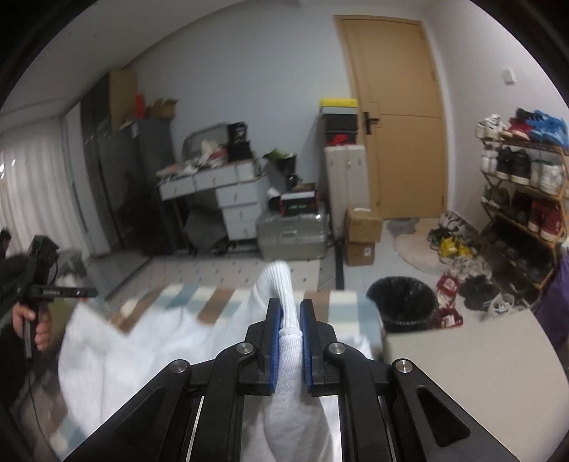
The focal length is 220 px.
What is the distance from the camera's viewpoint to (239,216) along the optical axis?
1.682 m

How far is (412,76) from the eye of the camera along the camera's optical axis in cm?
130.0

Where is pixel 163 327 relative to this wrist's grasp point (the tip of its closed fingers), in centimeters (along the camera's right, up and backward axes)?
(-29.0, -14.9, -28.5)

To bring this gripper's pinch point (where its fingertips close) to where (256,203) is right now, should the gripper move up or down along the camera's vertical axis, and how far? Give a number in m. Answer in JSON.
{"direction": "up", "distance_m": 0.353}

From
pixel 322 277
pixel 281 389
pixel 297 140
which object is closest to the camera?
pixel 281 389

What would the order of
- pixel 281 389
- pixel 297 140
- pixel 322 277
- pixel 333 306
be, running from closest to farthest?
1. pixel 281 389
2. pixel 333 306
3. pixel 322 277
4. pixel 297 140

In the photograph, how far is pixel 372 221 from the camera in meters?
1.169

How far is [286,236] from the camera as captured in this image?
1422 mm

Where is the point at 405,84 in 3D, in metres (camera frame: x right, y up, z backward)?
(1.008, 1.427, -1.353)

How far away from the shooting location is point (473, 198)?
52.55 inches

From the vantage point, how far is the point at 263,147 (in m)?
1.814

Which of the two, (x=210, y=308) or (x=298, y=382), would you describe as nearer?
(x=298, y=382)

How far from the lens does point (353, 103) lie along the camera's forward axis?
1.241 metres

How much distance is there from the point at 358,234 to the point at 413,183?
103.6cm

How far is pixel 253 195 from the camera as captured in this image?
1592mm

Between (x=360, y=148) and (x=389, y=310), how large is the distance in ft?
3.347

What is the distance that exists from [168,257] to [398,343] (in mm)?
2168

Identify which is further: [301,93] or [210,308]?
[301,93]

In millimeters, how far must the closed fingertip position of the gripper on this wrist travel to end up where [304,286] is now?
1150

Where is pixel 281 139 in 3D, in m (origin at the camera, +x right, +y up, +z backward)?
(-0.086, 0.929, -1.764)

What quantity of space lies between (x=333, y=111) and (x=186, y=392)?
5.232 feet

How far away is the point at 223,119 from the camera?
5.671ft

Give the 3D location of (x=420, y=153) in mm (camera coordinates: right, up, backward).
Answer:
(1171, 834, -1623)

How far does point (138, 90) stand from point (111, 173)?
1044mm

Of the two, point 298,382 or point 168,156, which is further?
point 168,156

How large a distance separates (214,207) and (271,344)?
6.611 feet

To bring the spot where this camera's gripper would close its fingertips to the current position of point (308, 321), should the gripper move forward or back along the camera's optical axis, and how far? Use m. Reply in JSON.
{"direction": "back", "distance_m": 0.027}
